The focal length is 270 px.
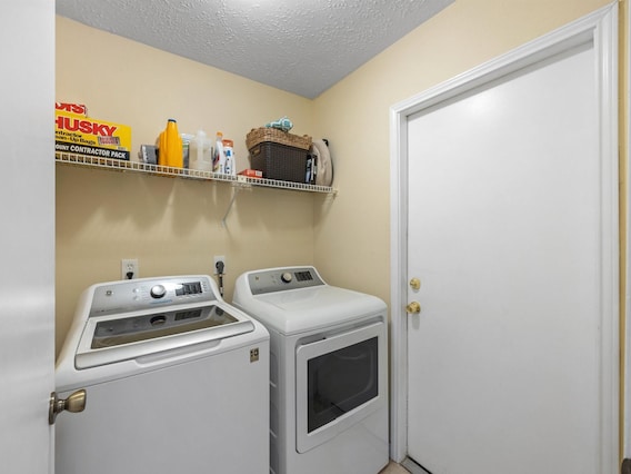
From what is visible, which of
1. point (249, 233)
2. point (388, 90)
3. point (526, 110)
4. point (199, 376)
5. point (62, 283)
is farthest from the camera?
point (249, 233)

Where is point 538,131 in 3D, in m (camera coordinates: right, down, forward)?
(0.98, -0.46, 1.21)

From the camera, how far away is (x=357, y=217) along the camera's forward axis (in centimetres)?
199

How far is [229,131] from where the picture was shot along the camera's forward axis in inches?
78.5

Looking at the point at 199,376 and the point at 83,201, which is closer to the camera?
the point at 199,376

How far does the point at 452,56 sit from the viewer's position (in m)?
1.42

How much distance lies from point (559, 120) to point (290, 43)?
1.48 meters

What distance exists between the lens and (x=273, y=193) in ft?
7.15

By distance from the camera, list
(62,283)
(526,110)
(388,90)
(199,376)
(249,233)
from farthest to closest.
(249,233)
(388,90)
(62,283)
(526,110)
(199,376)

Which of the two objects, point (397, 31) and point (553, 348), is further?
point (397, 31)

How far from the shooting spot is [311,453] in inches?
51.7

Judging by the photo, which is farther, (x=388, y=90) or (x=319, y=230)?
(x=319, y=230)

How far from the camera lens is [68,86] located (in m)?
1.49

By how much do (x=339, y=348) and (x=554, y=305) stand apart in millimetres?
973

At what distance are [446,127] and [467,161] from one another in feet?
0.80

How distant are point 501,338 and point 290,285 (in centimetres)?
125

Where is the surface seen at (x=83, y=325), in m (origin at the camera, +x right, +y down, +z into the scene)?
(-1.01, 0.38, 1.17)

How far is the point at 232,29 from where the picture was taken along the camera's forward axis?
5.15ft

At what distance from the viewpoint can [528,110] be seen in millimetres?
1236

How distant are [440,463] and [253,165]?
87.1 inches

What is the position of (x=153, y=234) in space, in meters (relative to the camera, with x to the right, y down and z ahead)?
(-1.03, -0.02, 1.72)

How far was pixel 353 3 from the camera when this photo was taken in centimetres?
140

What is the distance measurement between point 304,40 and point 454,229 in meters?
1.44
